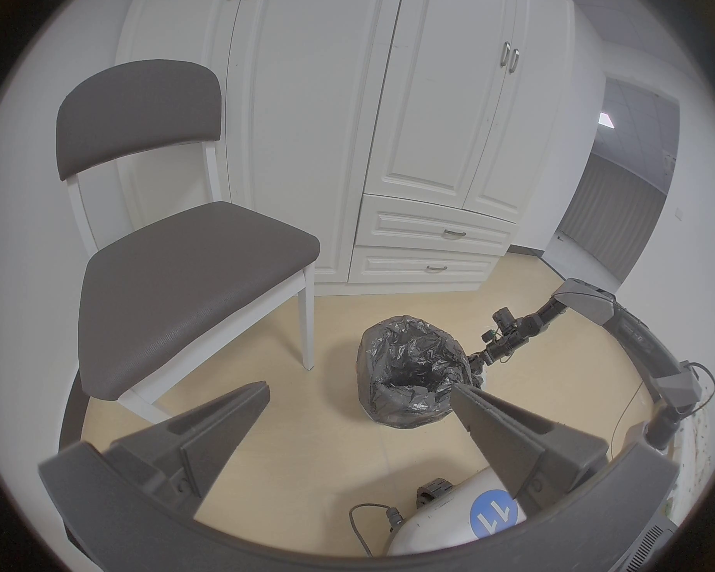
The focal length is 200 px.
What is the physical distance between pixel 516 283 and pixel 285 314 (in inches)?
62.18

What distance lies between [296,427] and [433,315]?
2.312 feet

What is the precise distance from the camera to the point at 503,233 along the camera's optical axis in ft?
2.644

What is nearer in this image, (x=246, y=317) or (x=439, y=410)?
(x=246, y=317)

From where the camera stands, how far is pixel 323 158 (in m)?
0.501

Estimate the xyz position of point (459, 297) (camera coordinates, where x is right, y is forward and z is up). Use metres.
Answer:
(0.551, 1.017, -0.059)

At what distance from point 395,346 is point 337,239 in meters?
0.403

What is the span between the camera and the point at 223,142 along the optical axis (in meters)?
0.400

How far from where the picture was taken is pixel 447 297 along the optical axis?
0.994 meters

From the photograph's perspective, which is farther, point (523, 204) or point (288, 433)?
point (523, 204)

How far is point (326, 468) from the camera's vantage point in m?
0.385

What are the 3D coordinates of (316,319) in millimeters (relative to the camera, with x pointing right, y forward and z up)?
(-157, 761, -130)

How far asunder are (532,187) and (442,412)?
987mm

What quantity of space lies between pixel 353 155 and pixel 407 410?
0.635 metres

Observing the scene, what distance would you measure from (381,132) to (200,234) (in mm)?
518

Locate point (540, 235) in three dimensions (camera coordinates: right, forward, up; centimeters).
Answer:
(197.0, 166.8, 54.7)

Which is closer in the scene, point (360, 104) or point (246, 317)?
point (246, 317)

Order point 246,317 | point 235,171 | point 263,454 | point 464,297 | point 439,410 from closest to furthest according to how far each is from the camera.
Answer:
1. point 246,317
2. point 439,410
3. point 263,454
4. point 235,171
5. point 464,297

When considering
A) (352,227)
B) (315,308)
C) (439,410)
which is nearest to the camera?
(439,410)

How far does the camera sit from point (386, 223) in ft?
2.202

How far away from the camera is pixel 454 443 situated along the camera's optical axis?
460 millimetres

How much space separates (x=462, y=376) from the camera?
1.261 ft

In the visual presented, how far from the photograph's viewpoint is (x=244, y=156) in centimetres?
44.3
